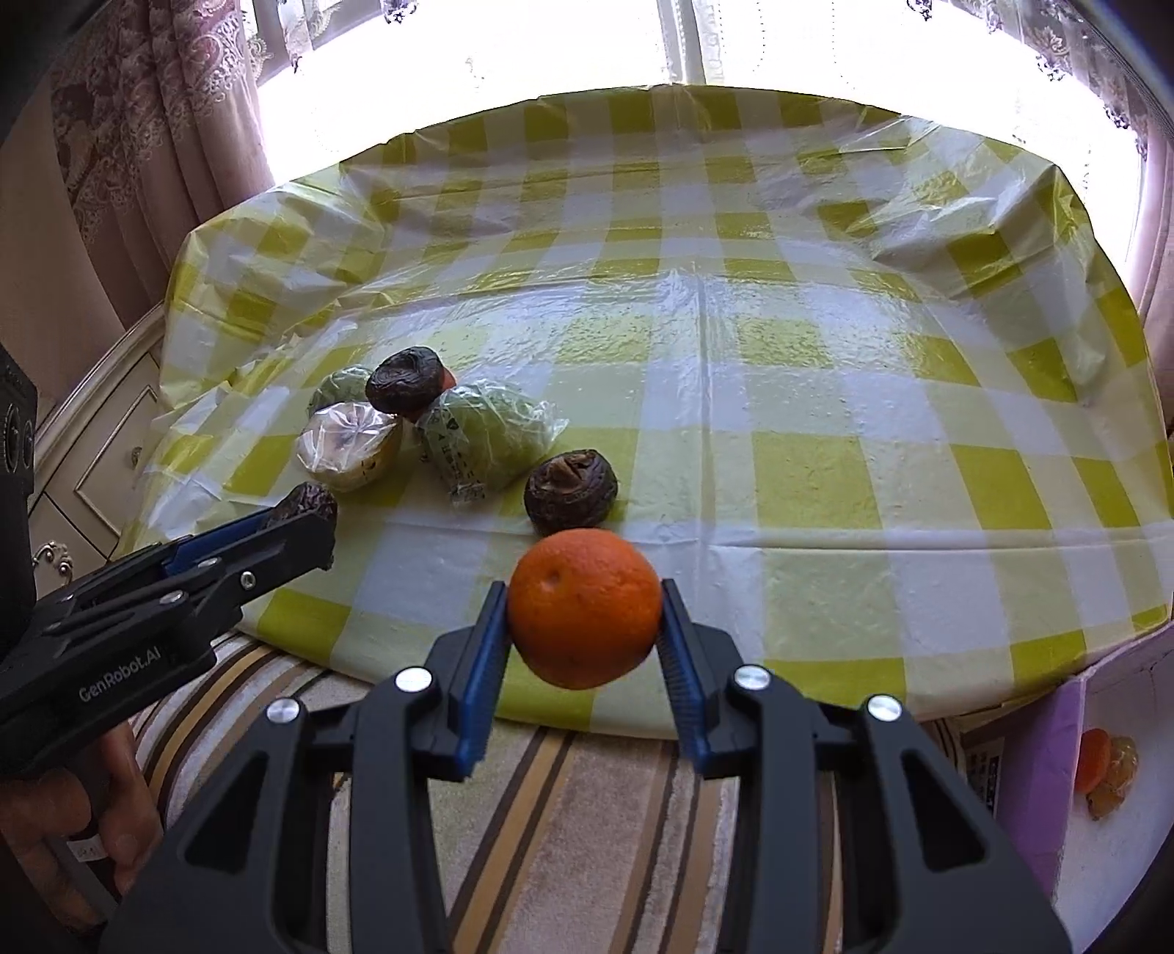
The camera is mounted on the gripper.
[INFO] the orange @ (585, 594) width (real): 1.4 inches
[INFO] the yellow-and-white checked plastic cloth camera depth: 9.6 inches
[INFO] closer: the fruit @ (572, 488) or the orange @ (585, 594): The orange
